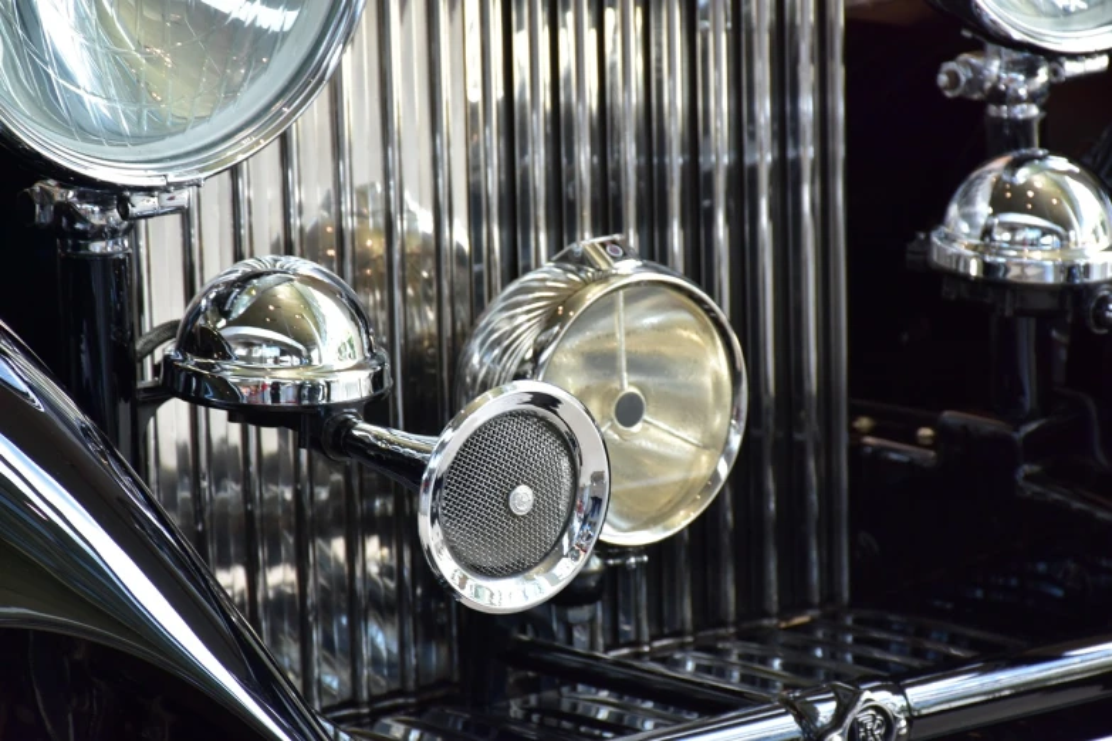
1. Say the depth of the horn chrome rim at pixel x=580, y=508. A rough figure will do.
roughly 162 centimetres
2. Distance of the spot at x=534, y=40 from the lens? A rough figure will do.
roughly 193 centimetres
3. The spot at x=1004, y=330 or the spot at x=50, y=481: which one is nearer the camera?
the spot at x=50, y=481
4. Tell me how far into the scene the spot at x=1003, y=344 sits, measured from the camera. A rough figure will do.
roughly 213 centimetres
